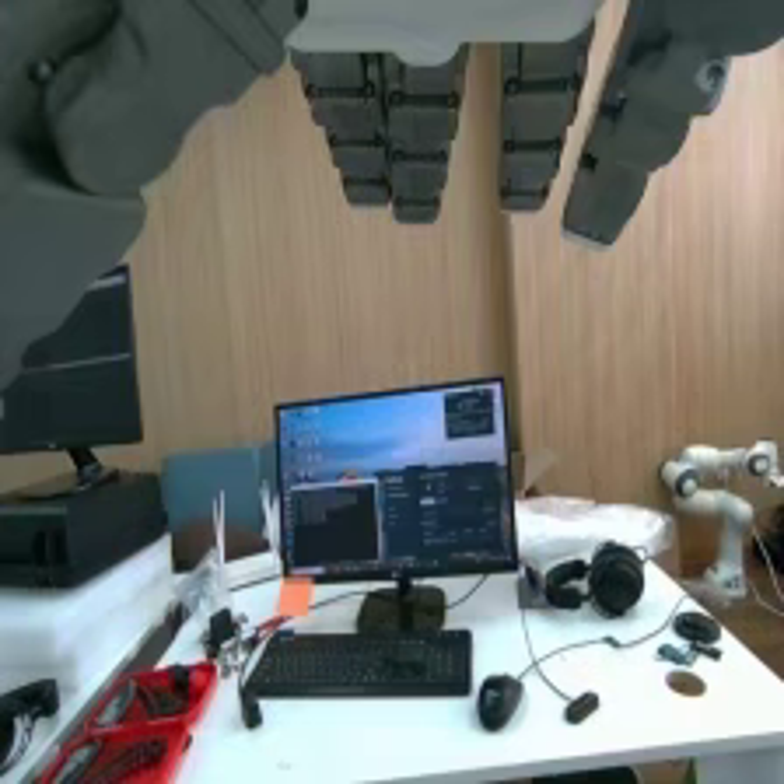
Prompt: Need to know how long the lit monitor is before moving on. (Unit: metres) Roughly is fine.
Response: 0.53 meters

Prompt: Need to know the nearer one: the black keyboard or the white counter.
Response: the white counter

